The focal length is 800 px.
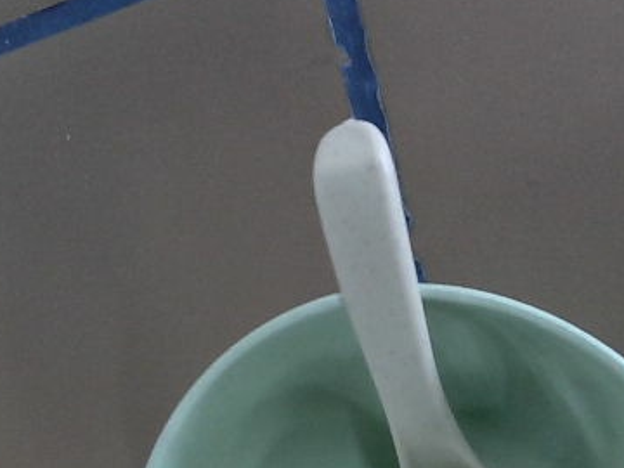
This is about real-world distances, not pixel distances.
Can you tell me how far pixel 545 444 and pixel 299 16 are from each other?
5.58 inches

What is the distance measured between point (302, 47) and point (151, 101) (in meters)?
0.052

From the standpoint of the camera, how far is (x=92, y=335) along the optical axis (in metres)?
0.259

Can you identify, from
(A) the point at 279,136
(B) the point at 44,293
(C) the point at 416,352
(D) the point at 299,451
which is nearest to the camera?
(C) the point at 416,352

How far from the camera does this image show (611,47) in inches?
8.51

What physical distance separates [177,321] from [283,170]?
57 millimetres

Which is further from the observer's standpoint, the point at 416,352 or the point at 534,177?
the point at 534,177

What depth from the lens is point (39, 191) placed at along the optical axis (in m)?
0.269

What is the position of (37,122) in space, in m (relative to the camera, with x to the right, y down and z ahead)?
(-0.091, -0.037, 0.270)

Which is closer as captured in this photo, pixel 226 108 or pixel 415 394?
pixel 415 394

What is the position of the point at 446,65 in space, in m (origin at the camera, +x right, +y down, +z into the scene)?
(0.038, -0.048, 0.229)

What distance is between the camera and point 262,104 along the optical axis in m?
0.246

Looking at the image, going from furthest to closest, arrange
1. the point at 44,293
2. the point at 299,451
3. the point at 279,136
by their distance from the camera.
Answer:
the point at 44,293 → the point at 279,136 → the point at 299,451

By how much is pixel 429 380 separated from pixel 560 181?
2.72 inches

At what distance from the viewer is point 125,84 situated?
261 mm

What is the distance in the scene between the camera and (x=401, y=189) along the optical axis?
231 mm

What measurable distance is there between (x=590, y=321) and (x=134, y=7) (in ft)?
0.558

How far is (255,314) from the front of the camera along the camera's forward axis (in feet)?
0.794

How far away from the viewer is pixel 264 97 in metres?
0.246

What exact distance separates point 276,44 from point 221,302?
0.264 ft

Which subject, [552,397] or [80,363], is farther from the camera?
[80,363]

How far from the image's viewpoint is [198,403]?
0.604 feet

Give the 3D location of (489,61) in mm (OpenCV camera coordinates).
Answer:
(50, -48, 226)
